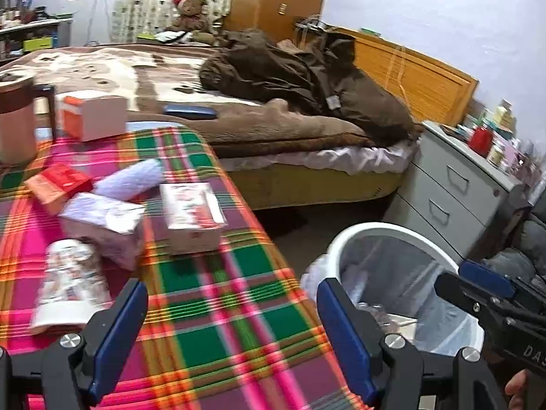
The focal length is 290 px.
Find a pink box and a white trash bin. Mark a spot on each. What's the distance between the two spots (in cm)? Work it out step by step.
Pink box: at (194, 221), depth ~ 26.6 cm
White trash bin: at (384, 264), depth ~ 38.0 cm
Gap across the image ~ 27.2 cm
Depth gap = 38.0 - 26.6 = 11.4 cm
Distance = sqrt(gap across the image**2 + depth gap**2) = sqrt(27.2**2 + 11.4**2) = 29.5 cm
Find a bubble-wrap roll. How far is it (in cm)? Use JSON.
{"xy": [140, 177], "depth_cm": 32.0}
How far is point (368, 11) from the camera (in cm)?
137.3
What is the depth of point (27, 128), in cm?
32.5
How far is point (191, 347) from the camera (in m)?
0.20
